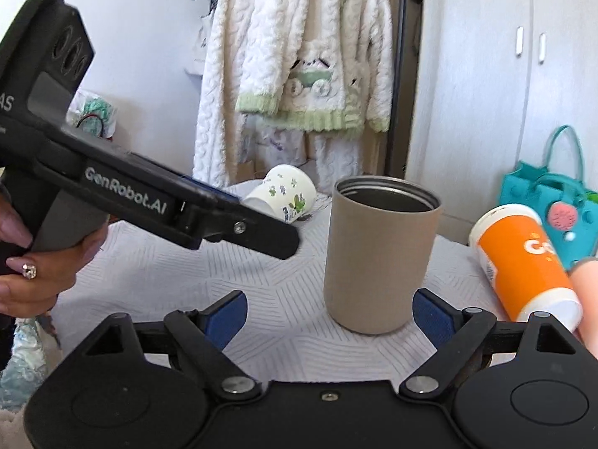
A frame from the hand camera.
To bring the tan cup near <384, 220> horizontally closer to the orange cup near <521, 264>, is moving it rightward in the image the wrong way?
no
Suppose two grippers wait at opposite side edges of the image. Which one, right or left, has the longer reach to the orange cup near <521, 264>?
left
